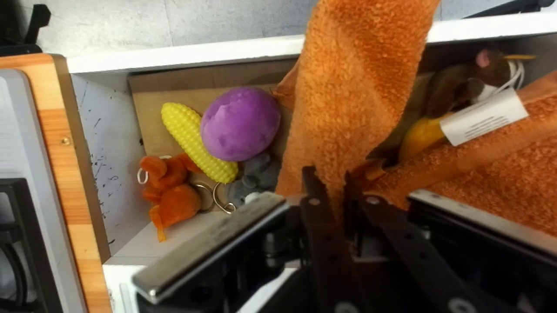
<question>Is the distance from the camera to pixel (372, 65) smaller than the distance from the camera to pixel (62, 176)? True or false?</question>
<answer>True</answer>
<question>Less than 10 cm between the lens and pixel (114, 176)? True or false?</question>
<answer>False</answer>
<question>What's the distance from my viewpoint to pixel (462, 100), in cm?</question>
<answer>22.5</answer>
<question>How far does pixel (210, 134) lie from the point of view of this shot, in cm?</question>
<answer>27.2</answer>
